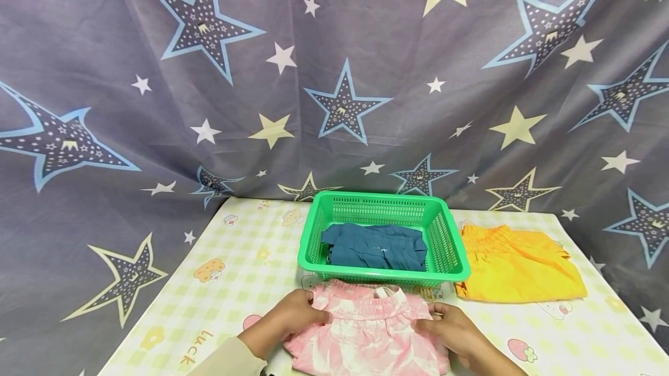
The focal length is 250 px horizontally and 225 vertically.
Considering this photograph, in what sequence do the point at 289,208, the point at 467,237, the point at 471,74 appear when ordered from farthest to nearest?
the point at 289,208, the point at 467,237, the point at 471,74

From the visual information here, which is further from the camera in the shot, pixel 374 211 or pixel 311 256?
pixel 374 211

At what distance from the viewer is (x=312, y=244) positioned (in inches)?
23.28

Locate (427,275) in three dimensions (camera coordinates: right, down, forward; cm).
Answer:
(16.7, 19.1, 49.8)

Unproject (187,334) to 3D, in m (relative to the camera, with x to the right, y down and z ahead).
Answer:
(-0.304, 0.320, 0.498)

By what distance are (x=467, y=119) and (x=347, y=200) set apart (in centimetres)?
37.0

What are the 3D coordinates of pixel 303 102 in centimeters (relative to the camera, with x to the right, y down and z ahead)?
(-9.2, -22.2, 59.3)

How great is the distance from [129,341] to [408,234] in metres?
0.622

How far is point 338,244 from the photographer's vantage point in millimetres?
573

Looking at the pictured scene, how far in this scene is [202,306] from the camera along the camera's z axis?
0.547 meters

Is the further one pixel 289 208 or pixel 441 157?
pixel 289 208

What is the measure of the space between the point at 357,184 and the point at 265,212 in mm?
302

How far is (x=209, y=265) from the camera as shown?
24.78 inches

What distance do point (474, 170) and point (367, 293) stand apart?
18.16 inches

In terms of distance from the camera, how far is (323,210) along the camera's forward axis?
69.1cm

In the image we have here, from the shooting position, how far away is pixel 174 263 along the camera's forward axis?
611 mm

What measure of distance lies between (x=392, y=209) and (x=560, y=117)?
0.439 metres

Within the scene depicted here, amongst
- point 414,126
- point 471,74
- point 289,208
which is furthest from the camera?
point 289,208

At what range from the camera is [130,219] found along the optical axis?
1.622 ft

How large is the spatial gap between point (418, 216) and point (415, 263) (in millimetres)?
198

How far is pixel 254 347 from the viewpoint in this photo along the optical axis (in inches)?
14.84

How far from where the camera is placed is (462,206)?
0.779 metres

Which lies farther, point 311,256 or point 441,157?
point 441,157
